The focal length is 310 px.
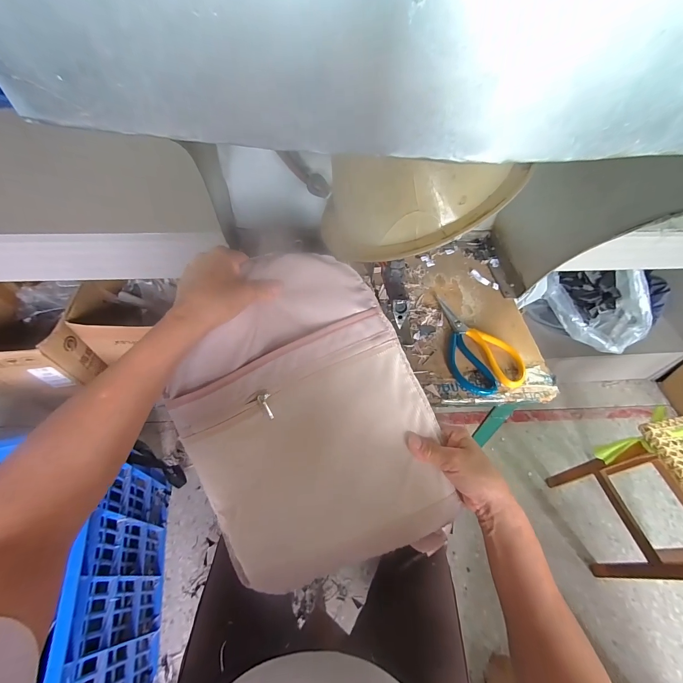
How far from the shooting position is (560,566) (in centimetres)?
99.6

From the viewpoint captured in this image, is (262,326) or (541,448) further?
(541,448)

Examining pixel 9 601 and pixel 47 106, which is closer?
pixel 47 106

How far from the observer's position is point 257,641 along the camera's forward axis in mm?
451

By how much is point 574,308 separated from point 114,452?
47.91 inches

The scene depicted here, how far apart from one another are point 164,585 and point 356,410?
39.34 inches

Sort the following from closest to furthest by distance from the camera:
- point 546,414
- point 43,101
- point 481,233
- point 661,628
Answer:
1. point 43,101
2. point 481,233
3. point 661,628
4. point 546,414

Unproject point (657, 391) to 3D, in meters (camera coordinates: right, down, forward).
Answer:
(1.374, 0.215, 1.364)

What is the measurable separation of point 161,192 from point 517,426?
5.865 ft

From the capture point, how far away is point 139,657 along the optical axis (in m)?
0.79

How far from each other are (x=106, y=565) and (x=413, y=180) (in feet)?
3.15

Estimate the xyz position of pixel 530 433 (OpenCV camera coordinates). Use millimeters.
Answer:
(752, 367, 1249)

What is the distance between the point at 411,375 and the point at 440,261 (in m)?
0.31

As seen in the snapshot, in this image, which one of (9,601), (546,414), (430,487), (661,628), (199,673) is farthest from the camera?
(546,414)

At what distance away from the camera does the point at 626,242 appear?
90.2 cm

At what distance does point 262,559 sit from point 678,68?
50.2 cm

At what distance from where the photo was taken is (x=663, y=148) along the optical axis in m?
0.16

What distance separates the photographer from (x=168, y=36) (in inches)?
4.62

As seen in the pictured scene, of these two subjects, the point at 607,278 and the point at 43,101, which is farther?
the point at 607,278

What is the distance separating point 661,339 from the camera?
4.280ft

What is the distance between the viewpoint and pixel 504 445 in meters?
1.20

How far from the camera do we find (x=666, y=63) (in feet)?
0.42

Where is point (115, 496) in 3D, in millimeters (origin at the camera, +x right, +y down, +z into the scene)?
(-564, 387, 785)
